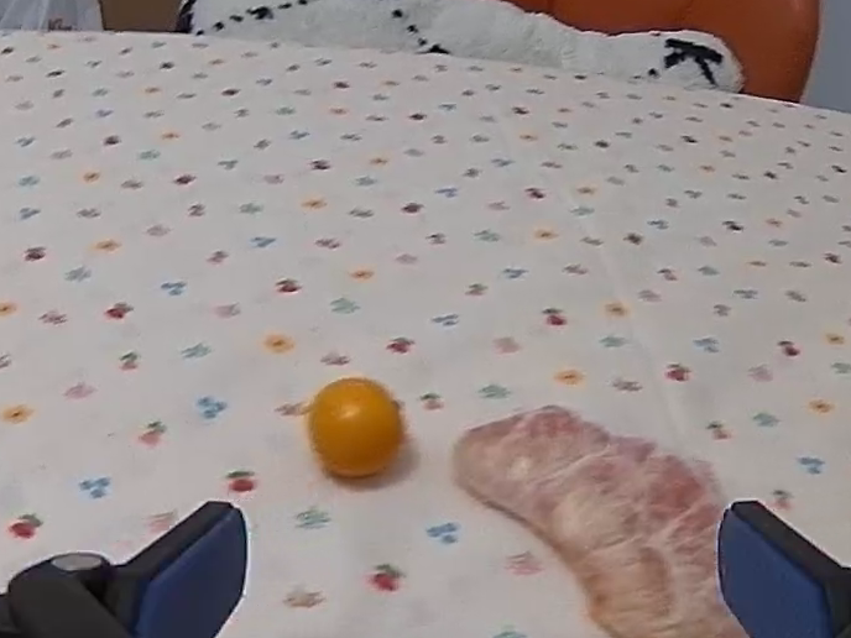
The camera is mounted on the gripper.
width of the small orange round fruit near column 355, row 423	2.3 centimetres
